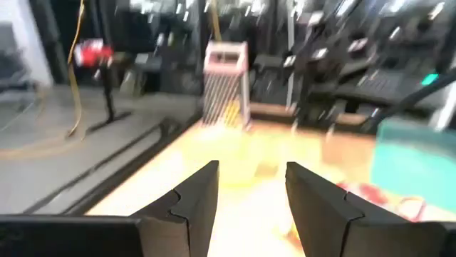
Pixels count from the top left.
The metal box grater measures 126 mm across.
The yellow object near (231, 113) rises 83 mm from the tabletop.
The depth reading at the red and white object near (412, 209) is 356 mm.
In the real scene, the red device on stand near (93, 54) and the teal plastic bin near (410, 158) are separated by 2579 mm, point to point.
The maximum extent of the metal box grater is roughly 233 mm.
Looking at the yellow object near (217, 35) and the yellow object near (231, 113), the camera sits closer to the yellow object near (231, 113).
